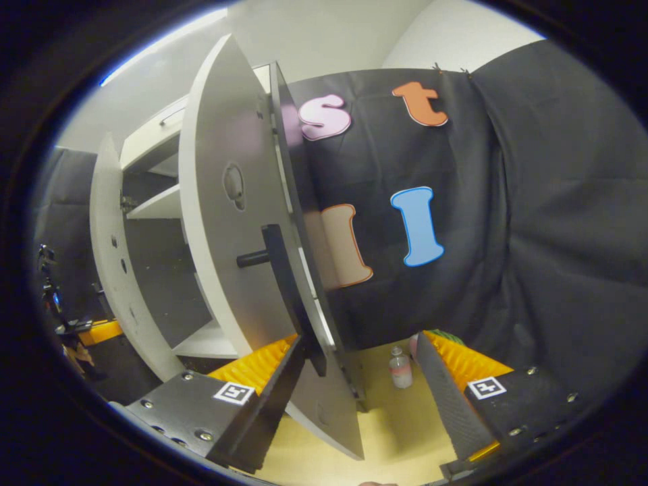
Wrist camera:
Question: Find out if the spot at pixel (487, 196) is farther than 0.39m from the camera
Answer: yes

